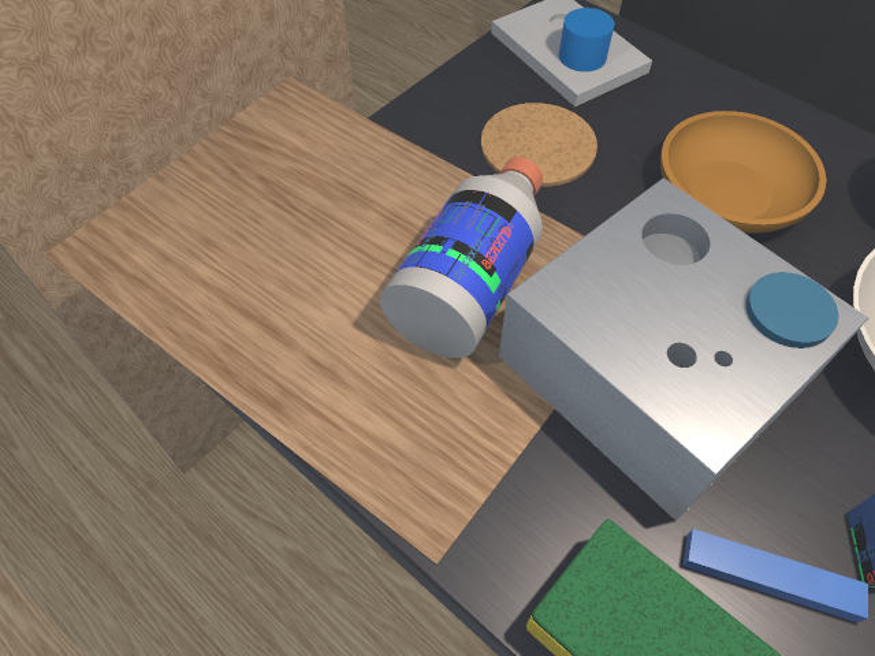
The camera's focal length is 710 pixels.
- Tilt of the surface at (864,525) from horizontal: 90 deg
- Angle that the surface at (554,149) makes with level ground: 0 deg
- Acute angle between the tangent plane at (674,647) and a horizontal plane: 0 deg
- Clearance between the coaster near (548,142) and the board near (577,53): 1 centimeter
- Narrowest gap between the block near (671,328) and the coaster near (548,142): 8 centimeters
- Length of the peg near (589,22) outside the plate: 3 centimeters
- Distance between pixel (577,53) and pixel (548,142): 9 centimeters
